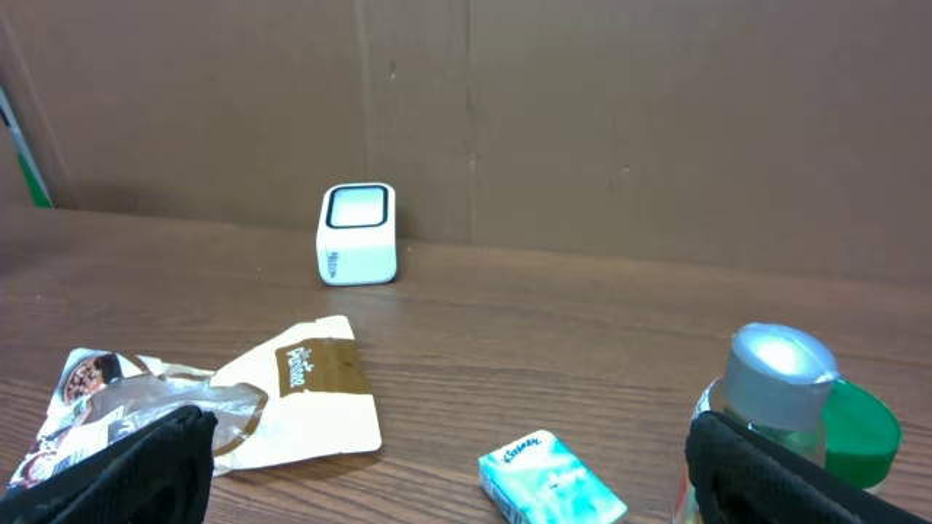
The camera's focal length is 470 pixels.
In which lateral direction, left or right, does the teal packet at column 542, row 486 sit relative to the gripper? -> Right.
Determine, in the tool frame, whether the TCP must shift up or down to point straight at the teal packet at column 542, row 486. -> Down.
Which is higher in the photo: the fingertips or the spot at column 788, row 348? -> The spot at column 788, row 348.
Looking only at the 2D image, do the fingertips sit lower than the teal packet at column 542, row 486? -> No.
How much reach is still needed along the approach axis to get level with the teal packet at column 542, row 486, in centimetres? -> Approximately 12 cm.
